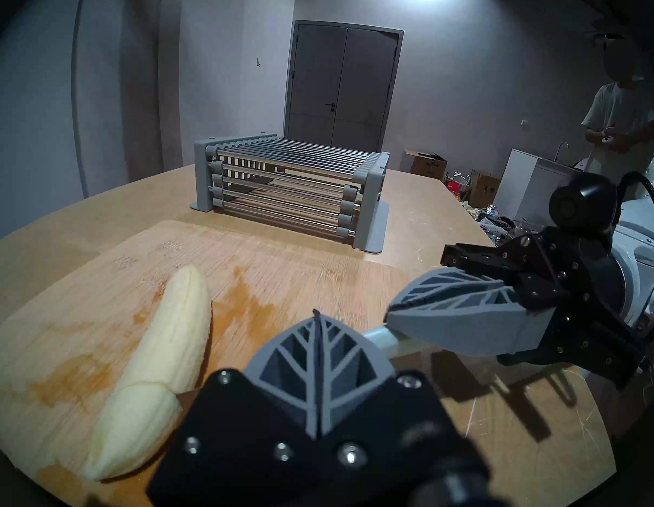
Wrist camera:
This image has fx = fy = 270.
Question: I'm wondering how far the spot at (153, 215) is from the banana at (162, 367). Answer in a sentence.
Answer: It's about 27.6 cm.

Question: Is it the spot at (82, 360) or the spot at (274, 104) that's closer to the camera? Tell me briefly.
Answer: Should be the spot at (82, 360).

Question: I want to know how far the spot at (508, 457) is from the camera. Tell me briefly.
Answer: Maybe 11.8 cm.

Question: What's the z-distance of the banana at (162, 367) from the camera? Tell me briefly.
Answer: About 10.0 cm from the camera.

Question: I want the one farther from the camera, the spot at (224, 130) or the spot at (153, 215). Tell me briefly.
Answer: The spot at (224, 130).

